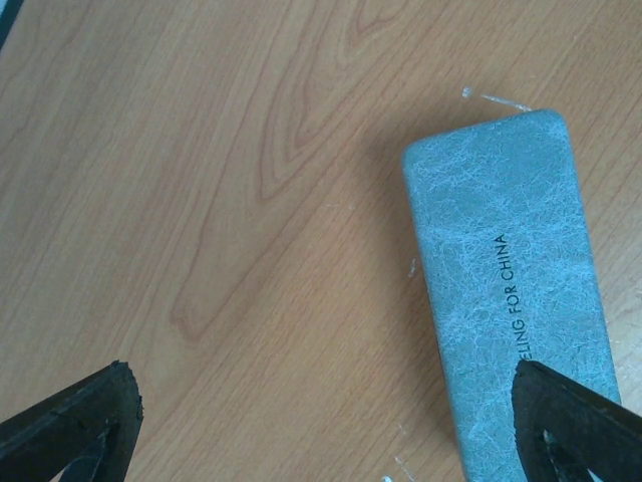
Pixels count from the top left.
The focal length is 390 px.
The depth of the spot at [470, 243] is 16.1 cm.
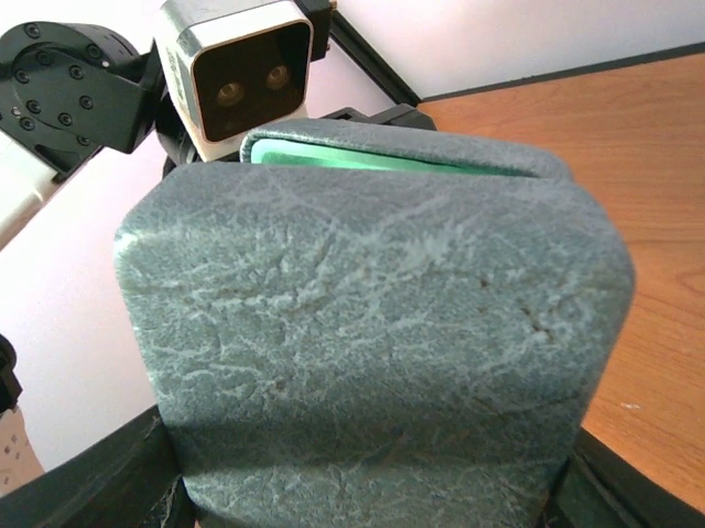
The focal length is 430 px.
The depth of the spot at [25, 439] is 35.3 cm.
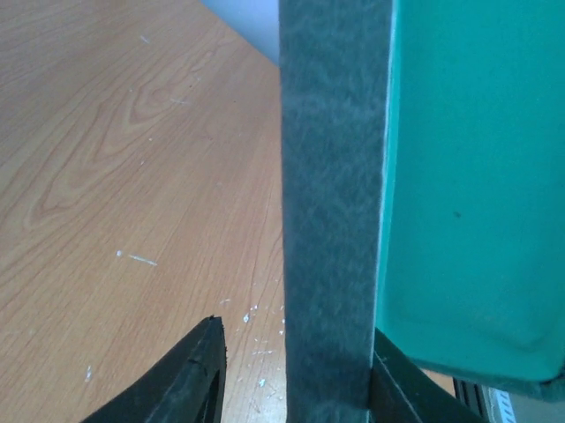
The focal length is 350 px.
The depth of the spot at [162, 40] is 46.7 cm.
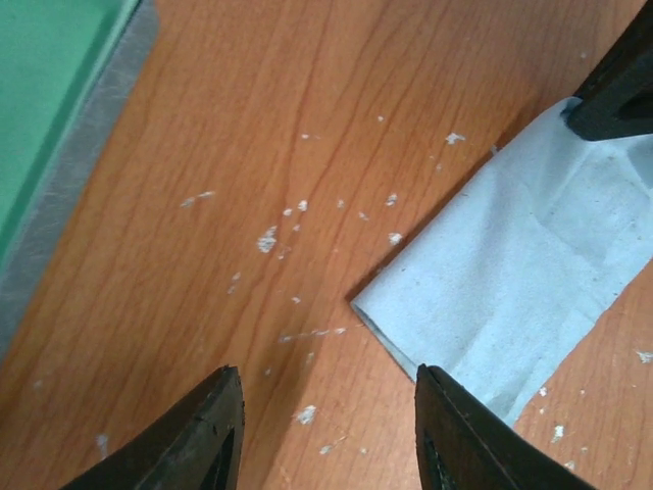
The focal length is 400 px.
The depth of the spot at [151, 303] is 12.0 cm.
